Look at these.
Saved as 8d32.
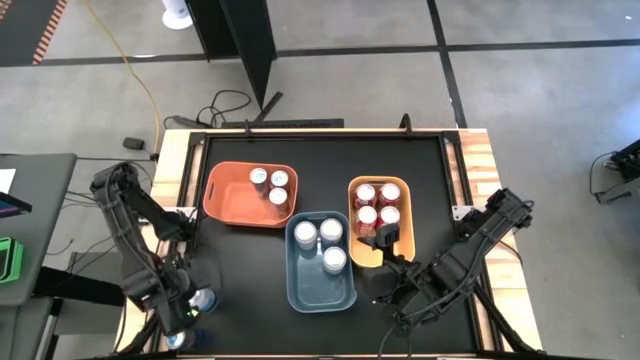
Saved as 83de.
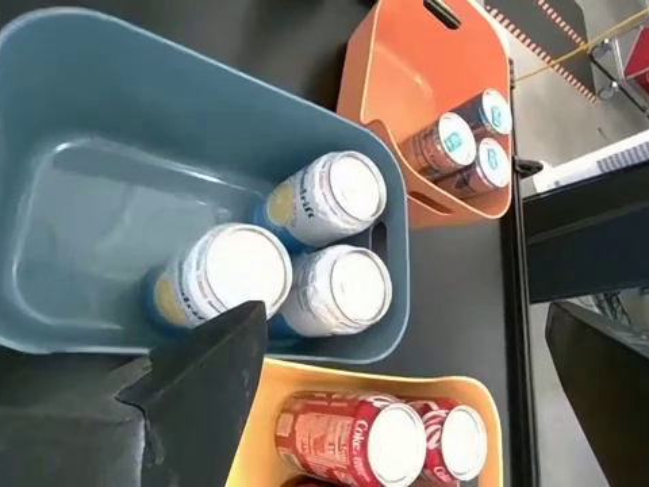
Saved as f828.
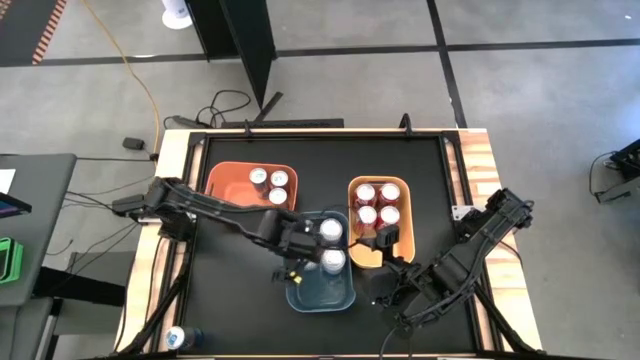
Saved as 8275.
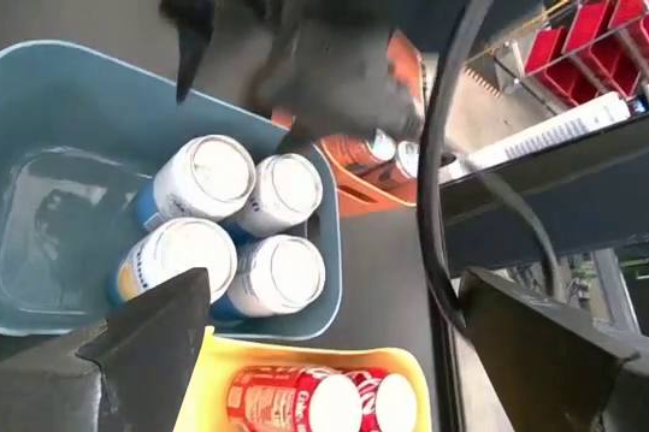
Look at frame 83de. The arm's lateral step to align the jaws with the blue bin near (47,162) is 23.6 centimetres to the left.
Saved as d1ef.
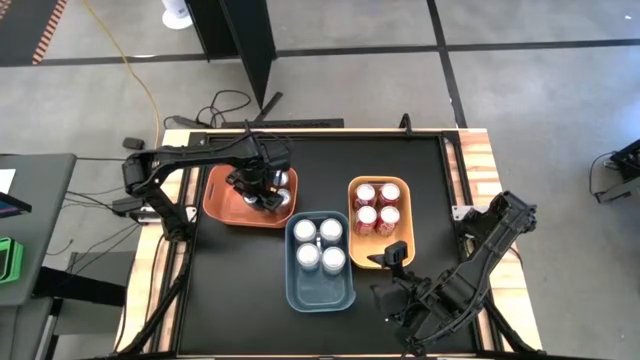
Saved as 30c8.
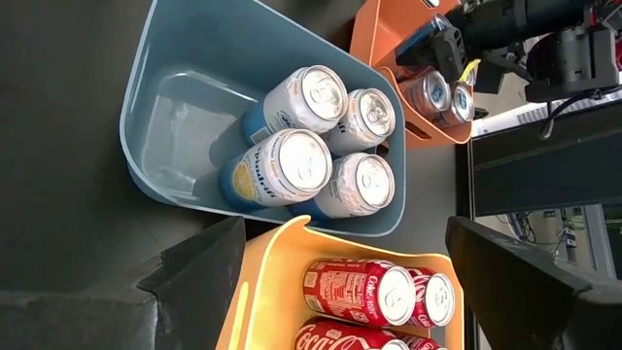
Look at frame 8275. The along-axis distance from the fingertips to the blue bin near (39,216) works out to 19.8 centimetres.
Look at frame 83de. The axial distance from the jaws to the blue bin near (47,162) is 21.1 centimetres.
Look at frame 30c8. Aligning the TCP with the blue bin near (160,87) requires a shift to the left.
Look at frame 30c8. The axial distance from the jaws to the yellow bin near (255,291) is 8.8 centimetres.
